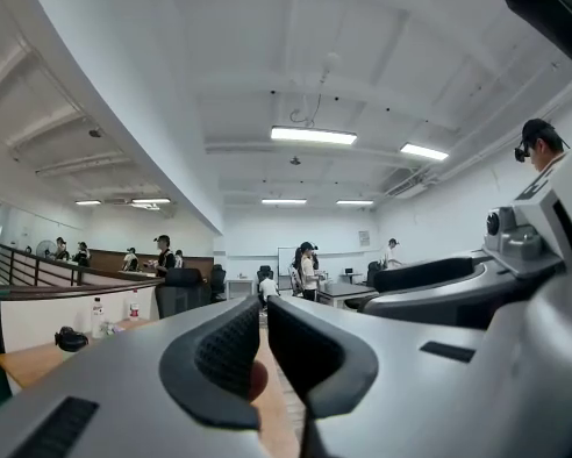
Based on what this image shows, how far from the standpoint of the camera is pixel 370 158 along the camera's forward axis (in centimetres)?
364.8

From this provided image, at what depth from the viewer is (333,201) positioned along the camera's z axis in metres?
5.681

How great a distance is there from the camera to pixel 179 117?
1712 mm

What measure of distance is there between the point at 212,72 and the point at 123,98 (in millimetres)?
1497

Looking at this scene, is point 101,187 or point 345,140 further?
point 101,187

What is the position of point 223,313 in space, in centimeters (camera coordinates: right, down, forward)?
(-3.0, 4.3, 8.1)

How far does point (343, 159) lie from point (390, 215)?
10.157ft

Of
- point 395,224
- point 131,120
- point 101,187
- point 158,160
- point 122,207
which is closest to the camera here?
point 131,120

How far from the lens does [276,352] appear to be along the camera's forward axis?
0.332 feet

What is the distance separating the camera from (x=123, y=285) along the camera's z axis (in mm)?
909

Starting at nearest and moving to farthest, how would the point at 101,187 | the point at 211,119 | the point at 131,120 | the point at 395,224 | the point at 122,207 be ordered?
the point at 131,120, the point at 211,119, the point at 101,187, the point at 122,207, the point at 395,224

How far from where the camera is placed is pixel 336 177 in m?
4.633

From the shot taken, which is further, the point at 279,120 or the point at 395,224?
the point at 395,224

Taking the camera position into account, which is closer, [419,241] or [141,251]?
[141,251]

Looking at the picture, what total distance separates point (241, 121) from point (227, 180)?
6.462ft

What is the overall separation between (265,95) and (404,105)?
245.2cm

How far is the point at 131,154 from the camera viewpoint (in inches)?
44.21

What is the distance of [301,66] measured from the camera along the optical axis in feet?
5.901

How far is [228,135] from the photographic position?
2.861 m

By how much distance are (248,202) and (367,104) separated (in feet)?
13.501

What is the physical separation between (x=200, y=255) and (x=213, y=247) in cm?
46.5

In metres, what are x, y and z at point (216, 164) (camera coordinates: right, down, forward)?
(-1.541, -1.458, 3.568)

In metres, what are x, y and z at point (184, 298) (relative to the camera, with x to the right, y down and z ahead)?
(-0.888, 0.643, 1.365)
